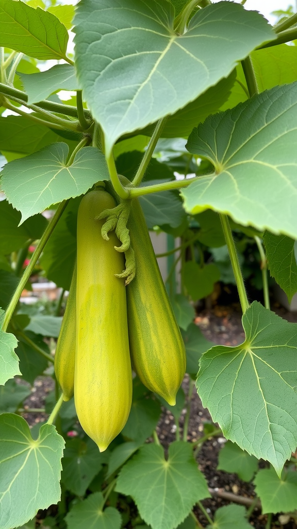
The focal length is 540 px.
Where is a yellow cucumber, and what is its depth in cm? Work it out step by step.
Location: (100, 328)
Endpoints: (96, 192), (104, 448)
Size in the image = √((104 - 96)² + (448 - 192)²) = 256 px
Real size ≈ 25.0 cm
Depth = focal length · real size / size in the image = 540 · 25.0 / 256 = 52.7 cm
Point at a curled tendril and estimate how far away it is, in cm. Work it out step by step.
Location: (122, 235)
Endpoints: (113, 207), (130, 281)
Size in the image = √((130 - 113)² + (281 - 207)²) = 76 px
Real size ≈ 7.6 cm
Depth = focal length · real size / size in the image = 540 · 7.6 / 76 = 54.0 cm
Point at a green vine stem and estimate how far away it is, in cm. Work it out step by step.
Location: (234, 262)
Endpoints: (220, 213), (245, 311)
Size in the image = √((245 - 220)² + (311 - 213)²) = 101 px
Real size ≈ 10.2 cm
Depth = focal length · real size / size in the image = 540 · 10.2 / 101 = 54.5 cm
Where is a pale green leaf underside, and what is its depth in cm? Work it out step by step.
Location: (48, 82)
Endpoints: (23, 89), (75, 74)
Size in the image = √((75 - 23)² + (89 - 74)²) = 54 px
Real size ≈ 5.3 cm
Depth = focal length · real size / size in the image = 540 · 5.3 / 54 = 53.0 cm
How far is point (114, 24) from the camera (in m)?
0.44
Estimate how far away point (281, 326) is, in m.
0.54
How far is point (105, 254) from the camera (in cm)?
54.7
